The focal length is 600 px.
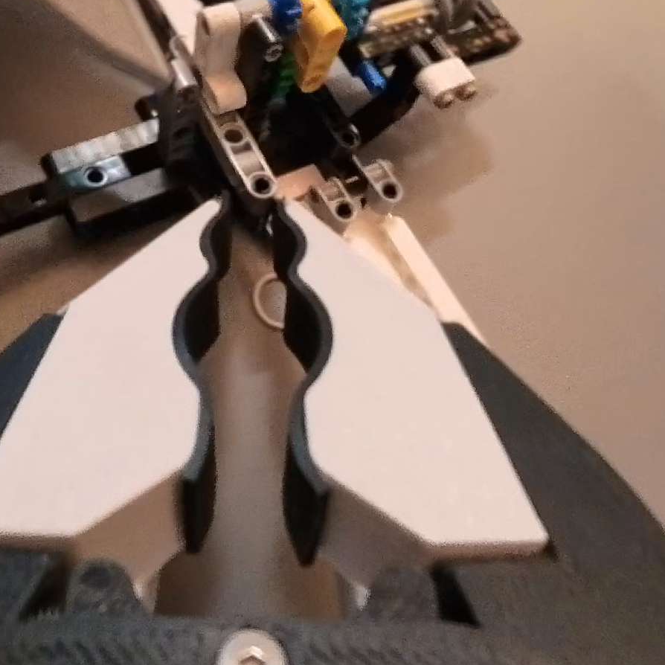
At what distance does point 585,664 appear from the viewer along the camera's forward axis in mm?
62

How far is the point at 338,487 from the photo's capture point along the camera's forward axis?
0.073 metres

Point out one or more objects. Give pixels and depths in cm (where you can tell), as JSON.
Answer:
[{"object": "small white ring", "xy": [268, 298]}, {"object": "model", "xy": [315, 36], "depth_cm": 13.0}]

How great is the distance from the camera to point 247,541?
0.158 m

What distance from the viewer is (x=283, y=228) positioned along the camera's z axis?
122 millimetres

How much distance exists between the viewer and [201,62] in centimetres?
13.2

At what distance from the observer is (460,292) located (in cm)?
18.4

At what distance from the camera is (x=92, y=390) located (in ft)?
0.261
